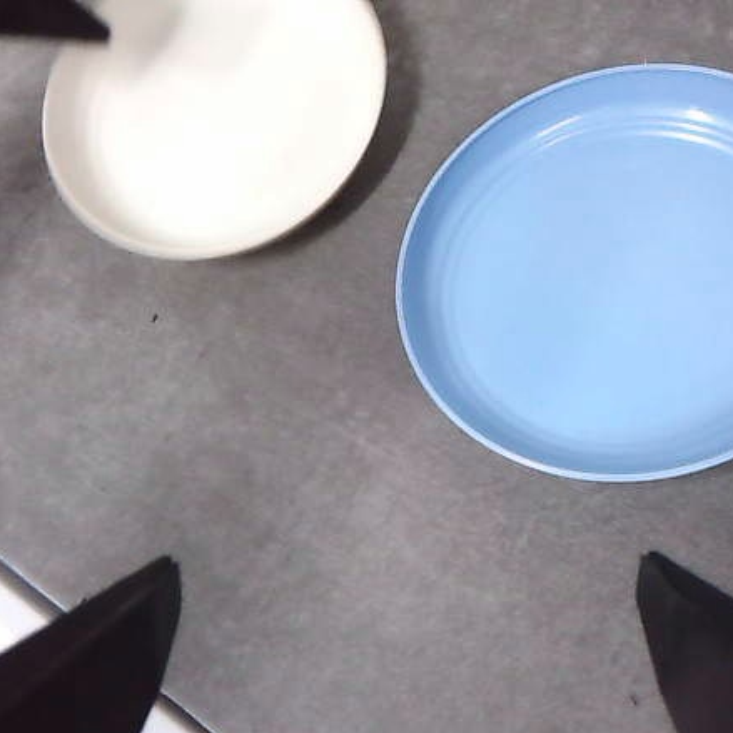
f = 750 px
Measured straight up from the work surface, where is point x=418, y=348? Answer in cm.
1.7
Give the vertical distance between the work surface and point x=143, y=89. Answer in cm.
1.6
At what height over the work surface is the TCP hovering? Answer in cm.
20.1
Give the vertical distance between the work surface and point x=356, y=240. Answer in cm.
0.0
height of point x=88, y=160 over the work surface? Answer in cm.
2.2
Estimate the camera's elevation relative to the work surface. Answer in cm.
32.1
